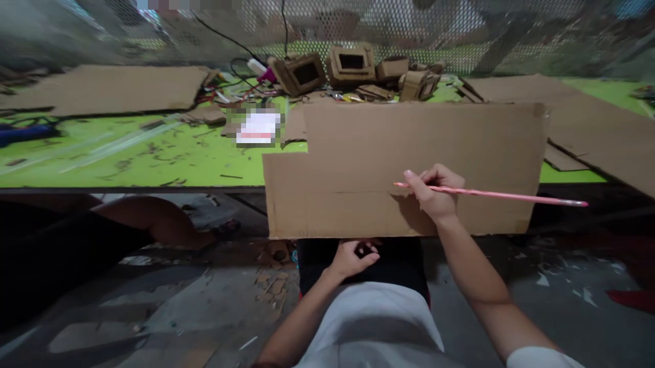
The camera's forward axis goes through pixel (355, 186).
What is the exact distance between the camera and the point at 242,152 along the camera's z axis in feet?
1.10

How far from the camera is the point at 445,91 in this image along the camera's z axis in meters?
0.54

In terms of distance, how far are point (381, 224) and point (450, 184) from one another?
0.14 metres

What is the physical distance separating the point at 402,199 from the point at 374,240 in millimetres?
134

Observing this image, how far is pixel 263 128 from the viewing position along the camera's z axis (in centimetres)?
40.0

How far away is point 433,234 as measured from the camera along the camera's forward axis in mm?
289

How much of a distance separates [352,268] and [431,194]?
0.696ft

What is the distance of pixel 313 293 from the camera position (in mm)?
297

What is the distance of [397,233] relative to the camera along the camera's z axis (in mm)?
287

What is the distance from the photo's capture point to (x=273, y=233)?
0.28 metres

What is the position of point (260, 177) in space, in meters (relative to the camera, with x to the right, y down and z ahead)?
(-0.168, -0.020, 0.288)

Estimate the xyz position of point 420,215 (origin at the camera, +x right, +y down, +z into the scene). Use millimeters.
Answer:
(111, 67, 282)

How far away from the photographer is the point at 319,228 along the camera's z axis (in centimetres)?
28.2

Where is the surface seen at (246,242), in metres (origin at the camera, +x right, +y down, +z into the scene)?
(-0.675, 0.468, 1.010)

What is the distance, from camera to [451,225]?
0.773 feet
